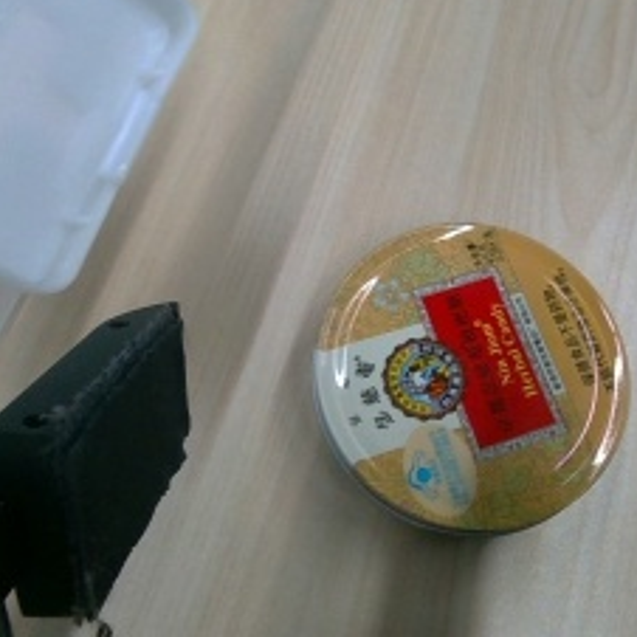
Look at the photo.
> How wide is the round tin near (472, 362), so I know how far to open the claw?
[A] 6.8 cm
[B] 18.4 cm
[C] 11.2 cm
[A] 6.8 cm
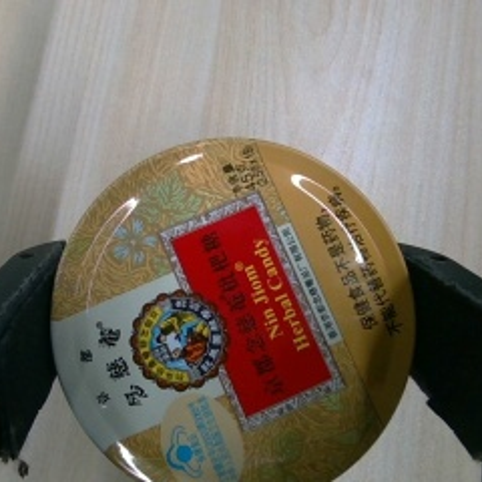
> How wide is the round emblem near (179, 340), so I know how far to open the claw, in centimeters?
1.6 cm
